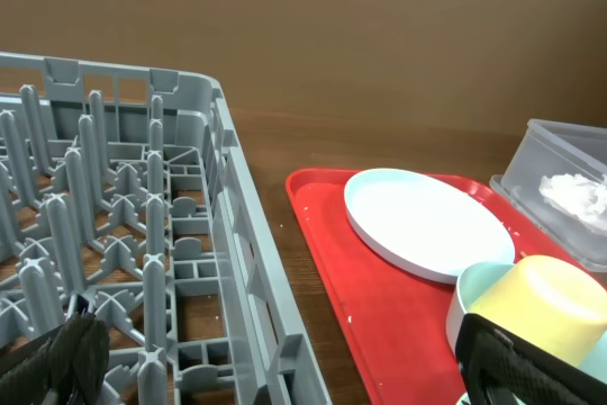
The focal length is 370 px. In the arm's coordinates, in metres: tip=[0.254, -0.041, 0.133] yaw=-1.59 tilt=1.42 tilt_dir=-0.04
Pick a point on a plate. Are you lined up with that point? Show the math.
Plate: pixel (420, 223)
Spot straight below the gripper: below the image
Offset right in the image ≈ 0.185 m
Offset up in the image ≈ 0.268 m
Image right, in the arm's axes = (cos(yaw), sin(yaw)) = (cos(-1.59), sin(-1.59)) = (-0.019, -1.000)
Image up, in the arm's axes = (-sin(yaw), cos(yaw)) = (1.000, -0.019)
Move = offset right * image right + offset up * image up = 0.185 * (-0.019, -1.000) + 0.268 * (1.000, -0.019) = (0.264, -0.190) m
Target = tip + move = (0.254, -0.041) + (0.264, -0.190) = (0.518, -0.231) m
Length of the move = sqrt(0.264^2 + (-0.190)^2) = 0.325 m
Lined up (within 0.02 m)? 0.325 >= 0.02, so no
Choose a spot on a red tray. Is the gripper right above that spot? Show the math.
Red tray: pixel (390, 305)
Spot straight below the gripper: below the image
Offset right in the image ≈ 0.121 m
Offset up in the image ≈ 0.145 m
Image right, in the arm's axes = (cos(yaw), sin(yaw)) = (cos(-1.59), sin(-1.59)) = (-0.019, -1.000)
Image up, in the arm's axes = (-sin(yaw), cos(yaw)) = (1.000, -0.019)
Move = offset right * image right + offset up * image up = 0.121 * (-0.019, -1.000) + 0.145 * (1.000, -0.019) = (0.143, -0.124) m
Target = tip + move = (0.254, -0.041) + (0.143, -0.124) = (0.397, -0.165) m
Length of the move = sqrt(0.143^2 + (-0.124)^2) = 0.189 m
Lined up (within 0.02 m)? 0.189 >= 0.02, so no
